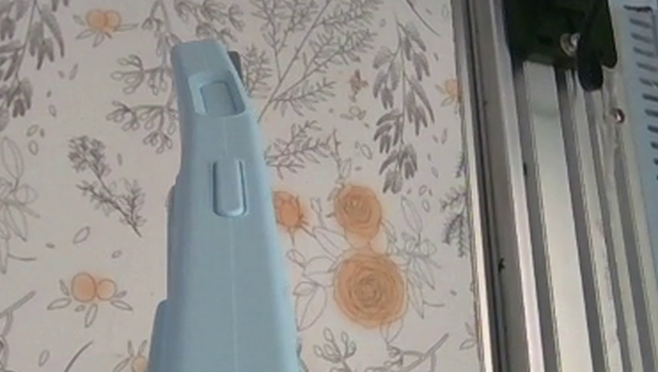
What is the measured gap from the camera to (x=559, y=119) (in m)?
0.477

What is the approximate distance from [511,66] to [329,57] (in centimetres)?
11.8

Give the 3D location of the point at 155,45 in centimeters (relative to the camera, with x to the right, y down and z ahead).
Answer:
(-8.9, -7.2, 38.5)

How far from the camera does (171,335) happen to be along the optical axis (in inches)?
2.90

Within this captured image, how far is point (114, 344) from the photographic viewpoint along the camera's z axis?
12.70 inches

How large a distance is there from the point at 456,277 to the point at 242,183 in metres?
0.328

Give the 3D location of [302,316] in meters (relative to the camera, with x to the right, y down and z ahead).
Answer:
(-0.014, 0.062, 0.366)

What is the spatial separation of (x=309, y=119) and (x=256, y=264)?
12.88 inches

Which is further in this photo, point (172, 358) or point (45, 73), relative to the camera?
point (45, 73)

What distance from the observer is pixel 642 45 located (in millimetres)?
527

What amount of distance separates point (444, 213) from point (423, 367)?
8.4 centimetres

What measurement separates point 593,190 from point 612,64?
3.37 inches

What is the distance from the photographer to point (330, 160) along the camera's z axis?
0.403 metres

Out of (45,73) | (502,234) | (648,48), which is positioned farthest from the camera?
(648,48)

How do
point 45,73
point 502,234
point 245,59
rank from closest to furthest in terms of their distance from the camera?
point 45,73 < point 245,59 < point 502,234

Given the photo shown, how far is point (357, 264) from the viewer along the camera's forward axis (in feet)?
1.274

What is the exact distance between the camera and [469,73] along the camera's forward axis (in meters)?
0.464

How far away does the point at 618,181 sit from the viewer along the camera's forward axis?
0.476 m

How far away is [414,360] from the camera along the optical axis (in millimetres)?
382

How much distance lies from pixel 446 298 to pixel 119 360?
17.0 cm

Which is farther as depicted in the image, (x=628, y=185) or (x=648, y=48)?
(x=648, y=48)

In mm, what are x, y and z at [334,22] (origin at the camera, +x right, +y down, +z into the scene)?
(1, -91, 437)

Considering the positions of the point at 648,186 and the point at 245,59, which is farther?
the point at 648,186
